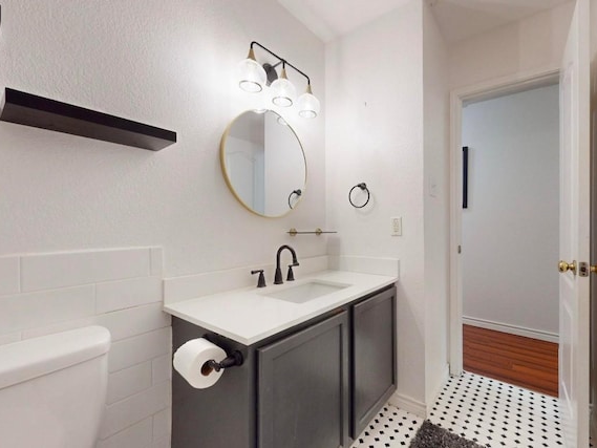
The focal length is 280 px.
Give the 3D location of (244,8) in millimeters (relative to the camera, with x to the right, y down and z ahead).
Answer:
(-295, -1187, 1560)

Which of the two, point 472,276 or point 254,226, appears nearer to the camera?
point 254,226

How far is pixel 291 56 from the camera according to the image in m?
1.86

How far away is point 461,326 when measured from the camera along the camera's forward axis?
2.17 m

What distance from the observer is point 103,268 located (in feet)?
3.39

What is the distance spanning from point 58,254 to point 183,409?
2.54 ft

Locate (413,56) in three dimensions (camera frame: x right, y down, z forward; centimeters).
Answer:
(71, -103, 174)

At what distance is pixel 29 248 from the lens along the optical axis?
0.89 meters

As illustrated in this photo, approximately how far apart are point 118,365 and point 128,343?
0.27ft

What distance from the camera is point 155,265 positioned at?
117cm

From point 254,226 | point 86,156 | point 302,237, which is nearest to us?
point 86,156

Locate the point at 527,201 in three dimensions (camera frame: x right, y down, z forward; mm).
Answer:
(2255, -217, 2791)

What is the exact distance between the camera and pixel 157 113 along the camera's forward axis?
1.20 metres

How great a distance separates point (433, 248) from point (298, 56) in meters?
1.57

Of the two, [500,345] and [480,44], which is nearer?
[480,44]

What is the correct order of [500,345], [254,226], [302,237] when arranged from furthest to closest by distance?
[500,345] → [302,237] → [254,226]

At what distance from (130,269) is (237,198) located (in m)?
0.59

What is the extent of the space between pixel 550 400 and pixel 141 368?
2.40 m

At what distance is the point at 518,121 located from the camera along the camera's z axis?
2834mm

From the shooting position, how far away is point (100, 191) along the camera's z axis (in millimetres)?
1039

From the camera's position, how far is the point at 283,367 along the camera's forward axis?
100 cm

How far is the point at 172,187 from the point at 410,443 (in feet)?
5.69
